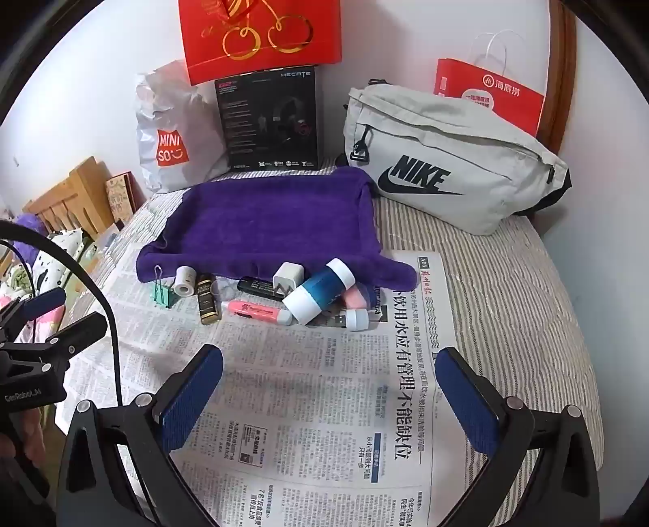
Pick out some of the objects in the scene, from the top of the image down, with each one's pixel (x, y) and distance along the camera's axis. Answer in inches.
black box: [271, 119], 16.8 in
white plastic bag: [181, 145], 15.4 in
white Nike bag: [456, 161], 12.4 in
purple towel: [235, 229], 14.9 in
white power adapter: [289, 275], 10.7 in
white tape roll: [184, 282], 11.1 in
green binder clip: [163, 295], 11.2 in
blue white bottle: [314, 296], 9.9 in
pink highlighter: [276, 316], 10.5 in
newspaper: [301, 425], 7.7 in

